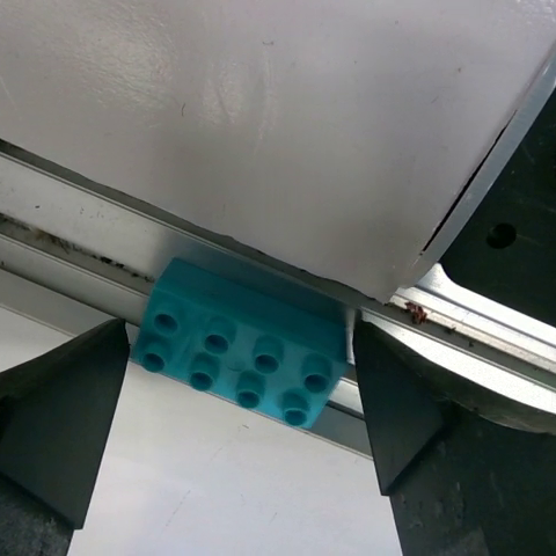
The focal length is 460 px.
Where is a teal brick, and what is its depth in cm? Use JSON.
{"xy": [241, 359], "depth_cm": 13.5}
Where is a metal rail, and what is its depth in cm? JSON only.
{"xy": [50, 221], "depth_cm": 15.1}
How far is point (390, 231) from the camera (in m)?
0.104
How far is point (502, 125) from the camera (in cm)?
9.1
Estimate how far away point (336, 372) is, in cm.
13.3
